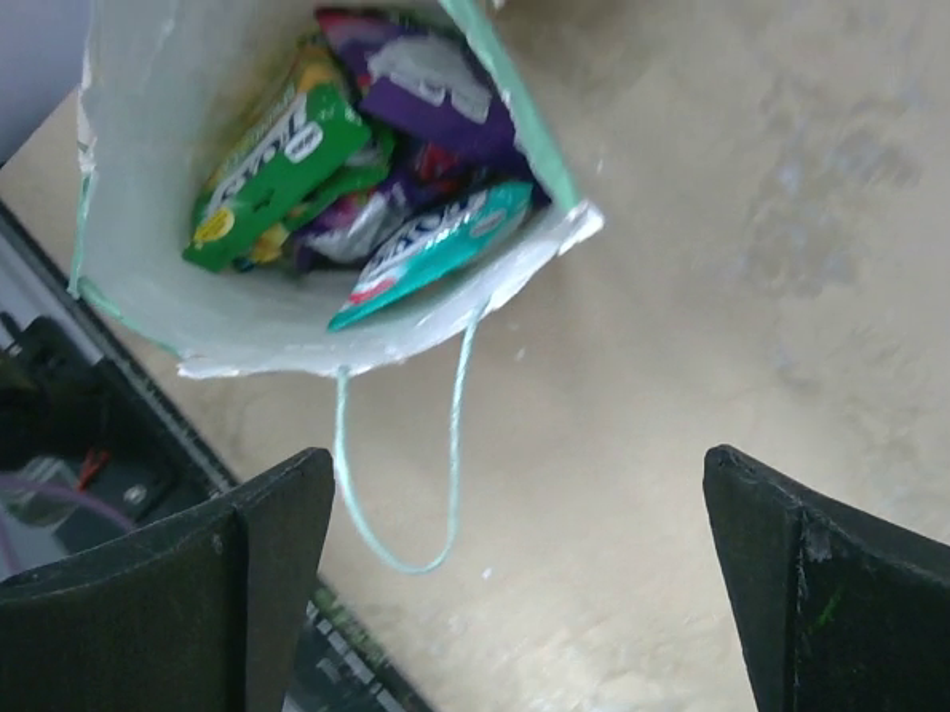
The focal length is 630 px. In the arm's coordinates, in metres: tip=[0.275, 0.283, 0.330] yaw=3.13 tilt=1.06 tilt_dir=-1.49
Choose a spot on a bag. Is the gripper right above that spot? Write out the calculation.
Bag: pixel (304, 328)
Going straight down, the gripper lands at: (589, 481)
Gap right in the picture ≈ -0.144 m
Gap up in the picture ≈ 0.080 m
Picture right, in the arm's axes = (cos(yaw), sin(yaw)) = (cos(3.13), sin(3.13)) = (-1.000, 0.012)
Picture up, in the arm's axes = (-sin(yaw), cos(yaw)) = (-0.012, -1.000)
Move = gap right × picture right + gap up × picture up = -0.144 × (-1.000, 0.012) + 0.080 × (-0.012, -1.000) = (0.143, -0.082) m
New position = tip + move = (0.275, 0.283) + (0.143, -0.082) = (0.418, 0.201) m
Length of the move = √(0.143² + (-0.082)²) = 0.165 m
Lined up (within 0.02 m)? 0.165 ≥ 0.02, so no
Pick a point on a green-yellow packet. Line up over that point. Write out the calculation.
Green-yellow packet: pixel (275, 165)
Going straight down, the gripper lands at: (589, 481)
Gap right in the picture ≈ -0.154 m
Gap up in the picture ≈ 0.164 m
Picture right, in the arm's axes = (cos(yaw), sin(yaw)) = (cos(3.13), sin(3.13)) = (-1.000, 0.012)
Picture up, in the arm's axes = (-sin(yaw), cos(yaw)) = (-0.012, -1.000)
Move = gap right × picture right + gap up × picture up = -0.154 × (-1.000, 0.012) + 0.164 × (-0.012, -1.000) = (0.152, -0.166) m
New position = tip + move = (0.275, 0.283) + (0.152, -0.166) = (0.427, 0.117) m
Length of the move = √(0.152² + (-0.166)²) = 0.225 m
Lined up before moving (within 0.02 m)? 0.225 ≥ 0.02, so no
